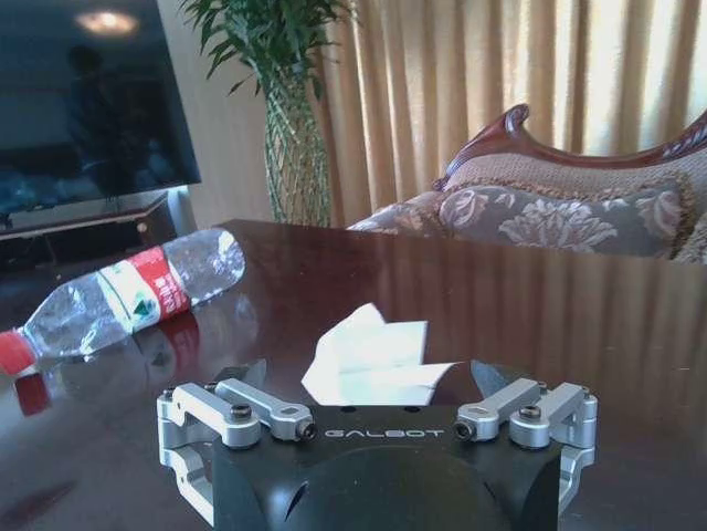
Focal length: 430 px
- Distance (the surface at <513, 142>, the surface at <179, 41>) (metres): 1.90
- proximity winner the surface at <592, 152> vs the surface at <513, 142>: surface at <513, 142>
- Distance (the surface at <612, 134>, the surface at <162, 178>) (metres): 2.10
- real distance the surface at <592, 152> to the surface at <533, 19> (metres): 0.62
- deeper object, the surface at <179, 41> vs the surface at <533, 19>: surface at <179, 41>
- the surface at <612, 134> depth from viewpoint (metres): 1.78
- range to the surface at <82, 152> (metres): 2.01
